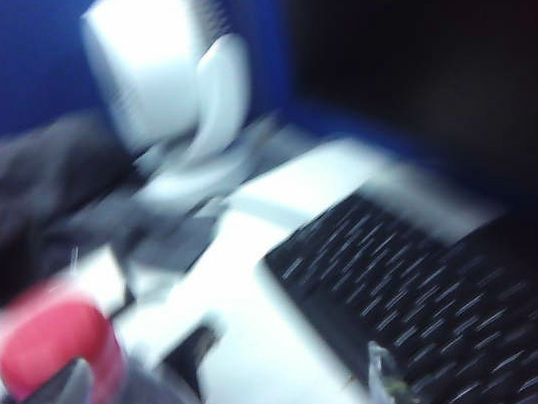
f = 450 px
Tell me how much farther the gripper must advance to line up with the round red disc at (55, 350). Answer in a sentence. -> The fingertips would come level with the round red disc at (55, 350) after a forward move of 2.1 centimetres.
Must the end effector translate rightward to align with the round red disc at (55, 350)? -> no
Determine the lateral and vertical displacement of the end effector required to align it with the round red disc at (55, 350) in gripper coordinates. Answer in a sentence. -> The in-plane displacement from the gripper axis to the round red disc at (55, 350) amounts to 5.2 centimetres left and 2.4 centimetres down.
